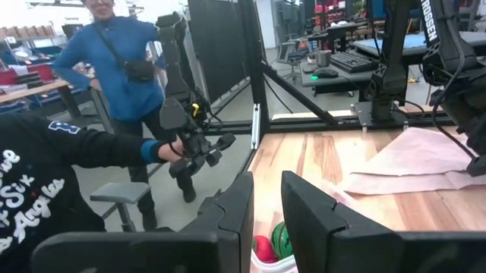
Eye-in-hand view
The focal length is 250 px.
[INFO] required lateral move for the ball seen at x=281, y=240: right
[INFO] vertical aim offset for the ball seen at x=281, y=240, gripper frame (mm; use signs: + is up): -208
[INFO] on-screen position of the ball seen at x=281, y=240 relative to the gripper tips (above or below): below
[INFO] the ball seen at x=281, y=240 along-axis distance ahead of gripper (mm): 187
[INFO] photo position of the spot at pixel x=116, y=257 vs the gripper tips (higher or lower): lower
